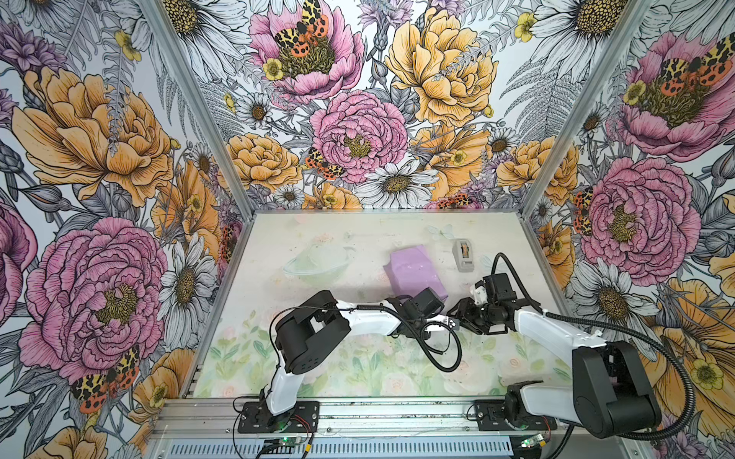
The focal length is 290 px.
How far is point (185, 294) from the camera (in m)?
0.866
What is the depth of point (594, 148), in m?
0.906
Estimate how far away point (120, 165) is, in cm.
64.6
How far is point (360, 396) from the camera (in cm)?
79.0
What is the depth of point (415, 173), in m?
1.144
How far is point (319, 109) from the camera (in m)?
0.957
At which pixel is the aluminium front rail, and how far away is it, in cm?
(198, 419), 76.3 cm
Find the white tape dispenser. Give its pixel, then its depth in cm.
(461, 249), 106.1 cm
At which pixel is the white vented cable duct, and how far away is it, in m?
(350, 449), 0.714 m
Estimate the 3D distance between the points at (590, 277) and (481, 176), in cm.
51.3
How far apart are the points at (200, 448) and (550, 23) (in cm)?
141.7
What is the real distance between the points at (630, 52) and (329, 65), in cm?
82.4
